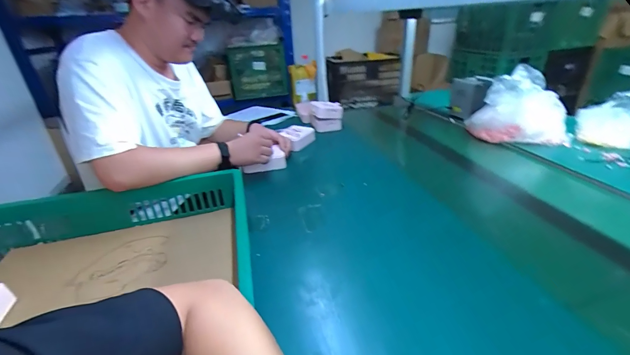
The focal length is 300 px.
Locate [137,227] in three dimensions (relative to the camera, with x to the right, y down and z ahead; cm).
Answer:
(-42.5, 11.9, 72.0)

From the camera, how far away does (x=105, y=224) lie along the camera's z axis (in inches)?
29.02

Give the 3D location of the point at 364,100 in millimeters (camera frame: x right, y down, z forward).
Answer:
(444, -693, 2703)

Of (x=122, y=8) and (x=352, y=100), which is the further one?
(x=352, y=100)

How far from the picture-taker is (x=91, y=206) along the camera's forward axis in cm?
70.1

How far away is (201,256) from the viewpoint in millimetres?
657

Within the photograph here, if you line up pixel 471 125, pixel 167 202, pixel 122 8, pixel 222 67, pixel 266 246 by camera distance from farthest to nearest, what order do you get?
pixel 222 67 > pixel 122 8 > pixel 471 125 > pixel 167 202 > pixel 266 246

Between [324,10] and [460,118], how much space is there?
76.6 cm

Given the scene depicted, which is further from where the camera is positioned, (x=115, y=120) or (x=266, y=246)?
(x=115, y=120)

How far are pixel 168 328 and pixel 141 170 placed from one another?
528 mm

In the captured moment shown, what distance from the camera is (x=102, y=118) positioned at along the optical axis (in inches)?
26.63

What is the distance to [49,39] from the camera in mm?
2127

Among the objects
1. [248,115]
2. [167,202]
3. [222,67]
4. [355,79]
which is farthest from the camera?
[355,79]

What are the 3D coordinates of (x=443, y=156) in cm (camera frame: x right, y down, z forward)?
(47.6, -7.6, 111.6)

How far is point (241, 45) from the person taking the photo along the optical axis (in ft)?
7.67

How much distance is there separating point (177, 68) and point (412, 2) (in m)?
0.65

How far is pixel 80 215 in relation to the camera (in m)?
0.70

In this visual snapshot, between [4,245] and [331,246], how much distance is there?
0.75 meters

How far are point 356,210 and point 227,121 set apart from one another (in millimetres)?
677

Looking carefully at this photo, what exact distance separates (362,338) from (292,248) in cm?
21.8

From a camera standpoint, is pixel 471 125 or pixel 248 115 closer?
pixel 471 125

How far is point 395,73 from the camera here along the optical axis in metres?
2.48

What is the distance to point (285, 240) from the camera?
617 millimetres
